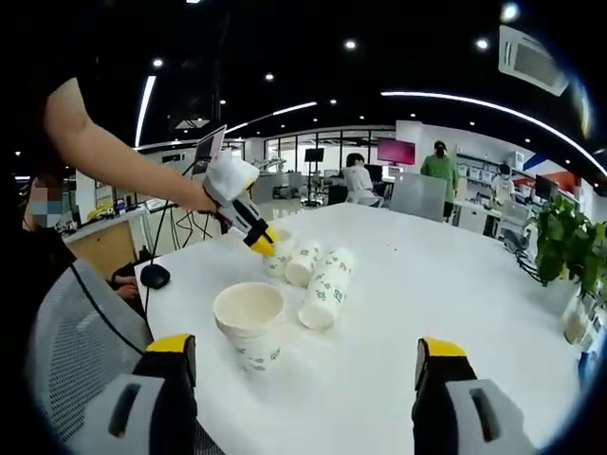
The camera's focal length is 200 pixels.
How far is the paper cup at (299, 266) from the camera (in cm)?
40.9
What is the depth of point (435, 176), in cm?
184.7
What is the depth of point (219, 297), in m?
0.190
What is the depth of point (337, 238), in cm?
64.3
